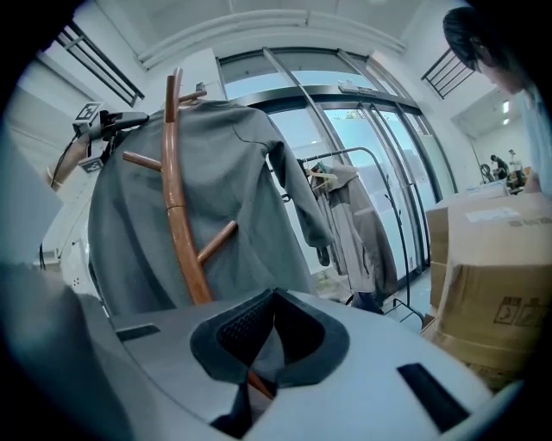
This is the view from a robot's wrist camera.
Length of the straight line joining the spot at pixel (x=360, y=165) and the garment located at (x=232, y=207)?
1510 millimeters
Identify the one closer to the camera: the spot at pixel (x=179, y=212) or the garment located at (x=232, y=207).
the spot at pixel (x=179, y=212)
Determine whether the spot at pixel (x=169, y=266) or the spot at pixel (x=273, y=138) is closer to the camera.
the spot at pixel (x=169, y=266)
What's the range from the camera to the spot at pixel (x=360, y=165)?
1201 millimeters
